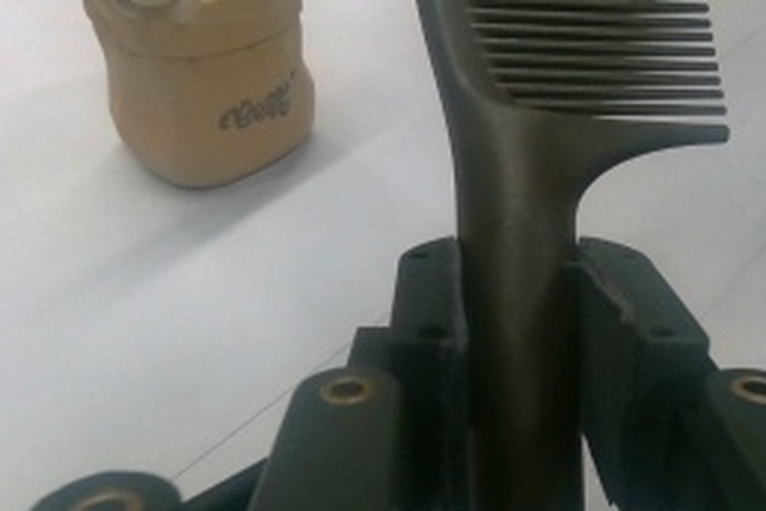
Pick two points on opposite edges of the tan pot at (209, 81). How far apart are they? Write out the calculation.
Physical size ≈ 7.9 cm
Opposite edges: (111, 93), (313, 93)
Size in pixels = 313 − 111 = 202 px
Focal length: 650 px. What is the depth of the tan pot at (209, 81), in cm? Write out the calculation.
Distance = focal length × physical size / size in pixels = 650 × 7.9 / 202 = 25.4 cm
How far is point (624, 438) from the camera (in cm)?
8.5
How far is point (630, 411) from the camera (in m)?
0.084
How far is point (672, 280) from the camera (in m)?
0.276
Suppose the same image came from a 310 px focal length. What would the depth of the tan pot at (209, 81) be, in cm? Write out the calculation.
Distance = focal length × physical size / size in pixels = 310 × 7.9 / 202 = 12.1 cm
